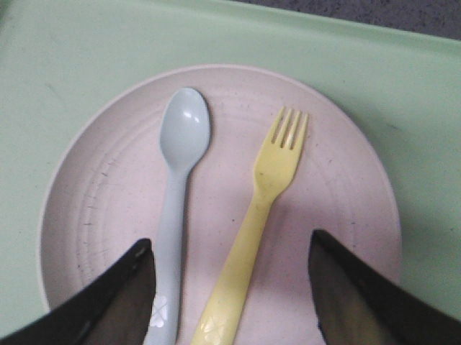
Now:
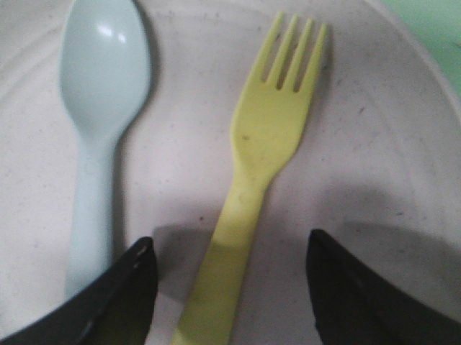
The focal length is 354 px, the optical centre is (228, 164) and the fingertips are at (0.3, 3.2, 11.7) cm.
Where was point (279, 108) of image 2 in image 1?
[281, 158]
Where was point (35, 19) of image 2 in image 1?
[149, 106]
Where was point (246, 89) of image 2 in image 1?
[263, 146]
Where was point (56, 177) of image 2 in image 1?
[152, 192]
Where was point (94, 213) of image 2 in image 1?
[173, 212]
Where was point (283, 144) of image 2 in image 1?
[283, 178]
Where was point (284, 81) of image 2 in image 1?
[285, 143]
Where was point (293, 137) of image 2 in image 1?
[289, 175]
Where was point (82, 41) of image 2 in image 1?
[174, 118]
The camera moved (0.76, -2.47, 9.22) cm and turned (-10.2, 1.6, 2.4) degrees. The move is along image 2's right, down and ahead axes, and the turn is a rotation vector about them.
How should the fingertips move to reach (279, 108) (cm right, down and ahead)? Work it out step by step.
In image 1: (281, 158)
Lens distortion: small
Without the rotation = (281, 158) rotated by (10.2, -1.6, -2.4) degrees = (270, 92)
Parallax in y = 92 − 108 = -16 px
Pixels from centre = 92 − 164 = -72 px
Depth = (focal length × move down − pixels from centre × move ahead) ÷ parallax = (354 × (-2.47) − (-72) × 9.22) ÷ (-16) = (-874.38 − (-663.84)) ÷ (-16) = -210.54 ÷ (-16) = 13.2 cm
Right of the camera = (x − centre x) × depth ÷ focal length = (279 − 228) × 13.2 ÷ 354 = 1.9 cm
Down from the camera = (y − centre y) × depth ÷ focal length = (108 − 164) × 13.2 ÷ 354 = -2.1 cm
From the fingertips = (right, down, depth) − fingertips = (1.9, -2.1, 13.2) − (0.3, 3.2, 11.7) = (1.6, -5.3, 1.5) cm
Between the fingers? no
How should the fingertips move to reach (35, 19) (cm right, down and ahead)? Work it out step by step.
In image 1: (149, 106)
Lens distortion: small
Without the rotation = (149, 106) rotated by (10.2, -1.6, -2.4) degrees = (131, 42)
Parallax in x = 131 − 35 = 96 px
Pixels from centre = 131 − 228 = -97 px
Depth = (focal length × move right − pixels from centre × move ahead) ÷ parallax = (354 × 0.76 − (-97) × 9.22) ÷ 96 = (269.04 − (-894.34)) ÷ 96 = 1163.38 ÷ 96 = 12.1 cm
Right of the camera = (x − centre x) × depth ÷ focal length = (35 − 228) × 12.1 ÷ 354 = -6.6 cm
Down from the camera = (y − centre y) × depth ÷ focal length = (19 − 164) × 12.1 ÷ 354 = -5.0 cm
From the fingertips = (right, down, depth) − fingertips = (-6.6, -5.0, 12.1) − (0.3, 3.2, 11.7) = (-6.9, -8.2, 0.4) cm
Between the fingers? no
